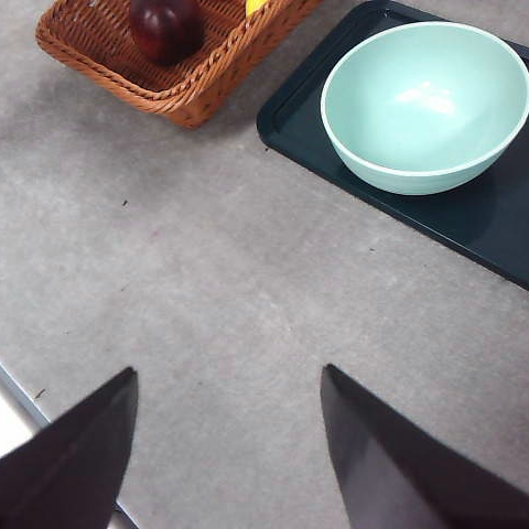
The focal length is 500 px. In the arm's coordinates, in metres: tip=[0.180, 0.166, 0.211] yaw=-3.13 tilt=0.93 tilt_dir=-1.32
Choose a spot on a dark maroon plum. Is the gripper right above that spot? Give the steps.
Dark maroon plum: at (164, 28)
Where the gripper would land: (326, 476)
Gap right in the image ≈ -0.091 m
Gap up in the image ≈ 0.330 m
Image right, in the arm's axes = (cos(yaw), sin(yaw)) = (cos(-3.13), sin(-3.13)) = (-1.000, -0.012)
Image up, in the arm's axes = (-sin(yaw), cos(yaw)) = (0.012, -1.000)
Move = gap right × image right + gap up × image up = -0.091 × (-1.000, -0.012) + 0.330 × (0.012, -1.000) = (0.095, -0.329) m
Goal = tip + move = (0.180, 0.166) + (0.095, -0.329) = (0.275, -0.163) m
Length of the move = √(0.095² + (-0.329)²) = 0.342 m
Lined up (within 0.02 m)? 0.342 ≥ 0.02, so no
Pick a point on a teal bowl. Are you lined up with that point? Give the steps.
Teal bowl: at (425, 105)
Where the gripper would land: (326, 476)
Gap right in the image ≈ 0.096 m
Gap up in the image ≈ 0.243 m
Image right, in the arm's axes = (cos(yaw), sin(yaw)) = (cos(-3.13), sin(-3.13)) = (-1.000, -0.012)
Image up, in the arm's axes = (-sin(yaw), cos(yaw)) = (0.012, -1.000)
Move = gap right × image right + gap up × image up = 0.096 × (-1.000, -0.012) + 0.243 × (0.012, -1.000) = (-0.093, -0.244) m
Goal = tip + move = (0.180, 0.166) + (-0.093, -0.244) = (0.087, -0.078) m
Length of the move = √((-0.093)² + (-0.244)²) = 0.261 m
Lined up (within 0.02 m)? 0.261 ≥ 0.02, so no
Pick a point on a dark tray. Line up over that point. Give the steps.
Dark tray: at (527, 219)
Where the gripper would land: (326, 476)
Gap right in the image ≈ 0.138 m
Gap up in the image ≈ 0.143 m
Image right, in the arm's axes = (cos(yaw), sin(yaw)) = (cos(-3.13), sin(-3.13)) = (-1.000, -0.012)
Image up, in the arm's axes = (-sin(yaw), cos(yaw)) = (0.012, -1.000)
Move = gap right × image right + gap up × image up = 0.138 × (-1.000, -0.012) + 0.143 × (0.012, -1.000) = (-0.136, -0.145) m
Goal = tip + move = (0.180, 0.166) + (-0.136, -0.145) = (0.044, 0.021) m
Length of the move = √((-0.136)² + (-0.145)²) = 0.199 m
Lined up before the move (within 0.02 m)? 0.199 ≥ 0.02, so no
